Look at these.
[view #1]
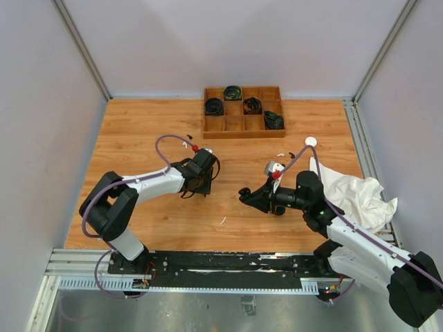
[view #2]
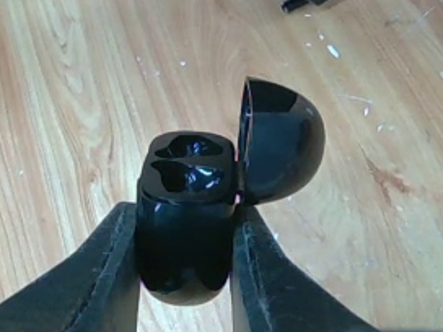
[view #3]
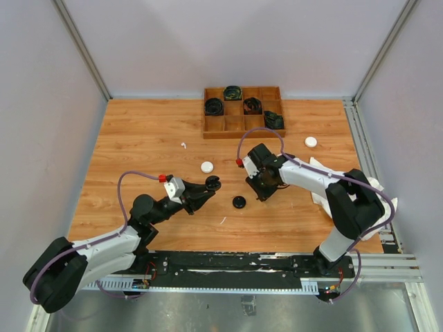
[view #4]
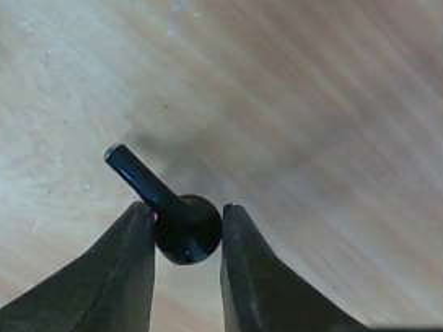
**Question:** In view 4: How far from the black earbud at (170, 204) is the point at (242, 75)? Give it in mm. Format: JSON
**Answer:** {"answer_mm": 33}

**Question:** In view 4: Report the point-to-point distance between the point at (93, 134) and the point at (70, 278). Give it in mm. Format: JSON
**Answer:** {"answer_mm": 57}

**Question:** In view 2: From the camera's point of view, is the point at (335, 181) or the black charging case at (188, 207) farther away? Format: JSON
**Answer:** {"answer": "point at (335, 181)"}

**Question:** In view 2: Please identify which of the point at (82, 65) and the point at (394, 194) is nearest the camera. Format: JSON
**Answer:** {"answer": "point at (394, 194)"}

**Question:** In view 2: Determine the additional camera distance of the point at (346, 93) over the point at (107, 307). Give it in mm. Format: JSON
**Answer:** {"answer_mm": 213}

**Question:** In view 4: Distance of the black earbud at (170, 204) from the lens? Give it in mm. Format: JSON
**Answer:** {"answer_mm": 145}

